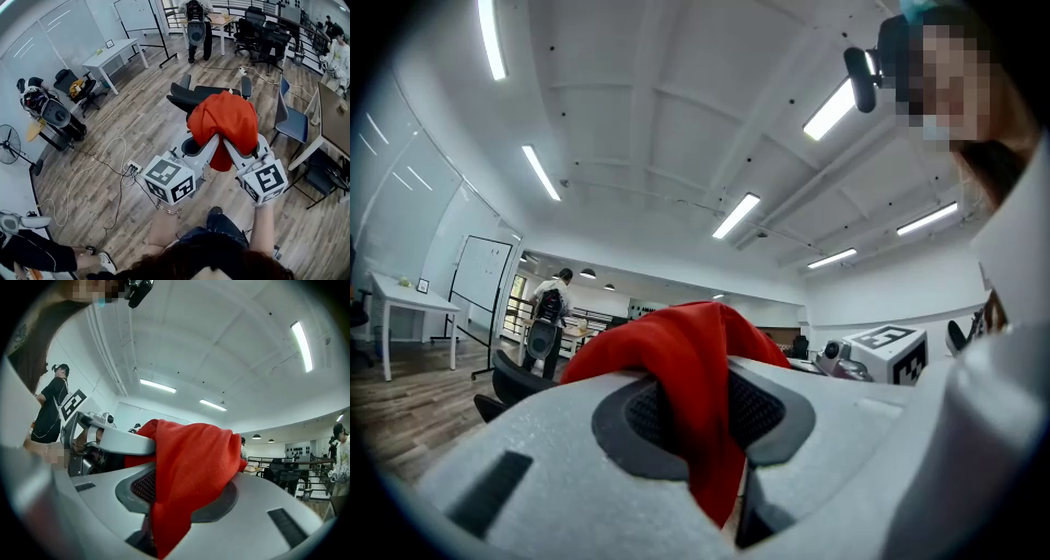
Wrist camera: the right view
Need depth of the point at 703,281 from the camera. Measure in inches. 170.1in.
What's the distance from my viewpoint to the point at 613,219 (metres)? Around 3.869m.
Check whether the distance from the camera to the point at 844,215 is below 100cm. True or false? false
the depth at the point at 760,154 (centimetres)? Around 227.3cm.
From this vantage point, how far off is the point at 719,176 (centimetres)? Close to 275.5cm.
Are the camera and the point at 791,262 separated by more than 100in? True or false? true
